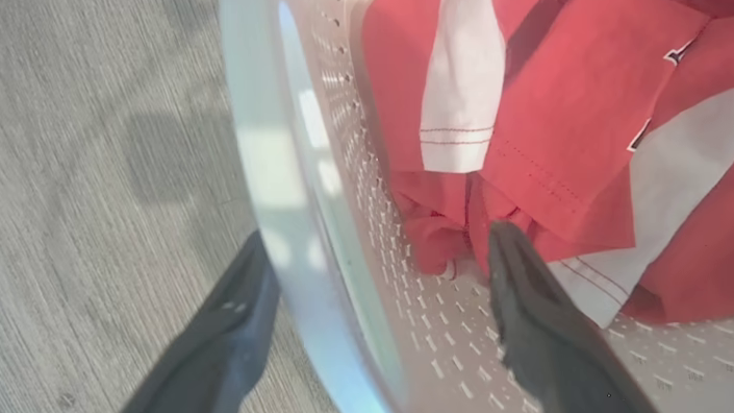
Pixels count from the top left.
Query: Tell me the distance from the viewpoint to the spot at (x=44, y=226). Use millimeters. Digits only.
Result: 274
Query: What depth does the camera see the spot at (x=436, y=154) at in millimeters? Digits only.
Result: 200
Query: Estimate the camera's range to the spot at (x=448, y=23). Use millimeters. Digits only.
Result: 189
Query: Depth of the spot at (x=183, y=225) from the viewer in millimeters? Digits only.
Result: 275
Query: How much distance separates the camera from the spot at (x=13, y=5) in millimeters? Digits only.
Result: 244
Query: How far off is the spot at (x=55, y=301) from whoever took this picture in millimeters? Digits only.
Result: 285
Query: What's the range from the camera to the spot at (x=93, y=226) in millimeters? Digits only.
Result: 274
